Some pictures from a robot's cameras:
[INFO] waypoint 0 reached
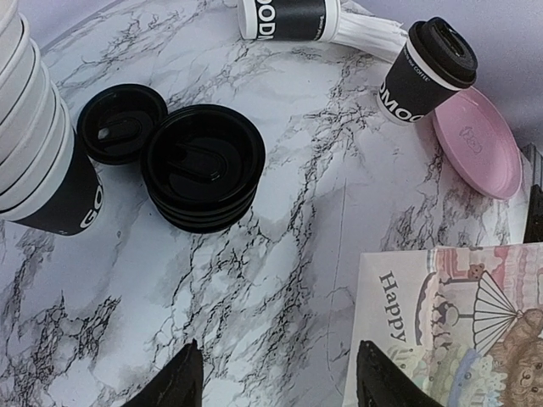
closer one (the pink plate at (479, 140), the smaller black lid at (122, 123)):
the smaller black lid
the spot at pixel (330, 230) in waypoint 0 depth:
26.6 cm
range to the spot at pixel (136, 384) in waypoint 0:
18.9 cm
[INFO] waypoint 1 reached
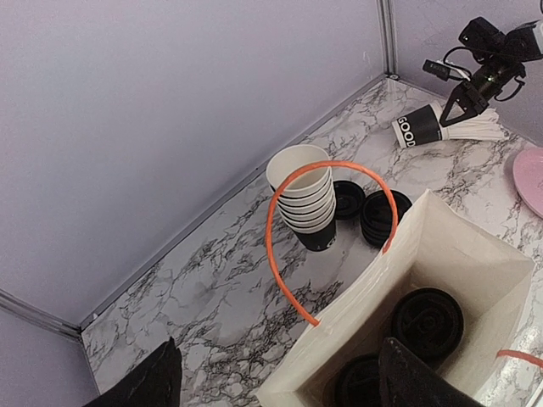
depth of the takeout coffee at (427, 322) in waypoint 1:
26.9 cm
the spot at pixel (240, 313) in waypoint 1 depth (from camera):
48.7 cm
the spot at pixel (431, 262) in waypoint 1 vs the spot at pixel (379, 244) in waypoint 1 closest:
the spot at pixel (431, 262) in waypoint 1
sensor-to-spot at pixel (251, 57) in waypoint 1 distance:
52.2 cm
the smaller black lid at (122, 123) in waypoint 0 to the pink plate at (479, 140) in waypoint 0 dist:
48.0 cm
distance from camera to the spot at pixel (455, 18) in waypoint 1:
50.6 cm
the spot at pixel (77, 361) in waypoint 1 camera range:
51.1 cm
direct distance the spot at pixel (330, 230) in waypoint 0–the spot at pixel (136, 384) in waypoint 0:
22.4 cm
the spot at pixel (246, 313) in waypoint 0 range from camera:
22.8 cm
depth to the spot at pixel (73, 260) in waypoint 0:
20.6 cm
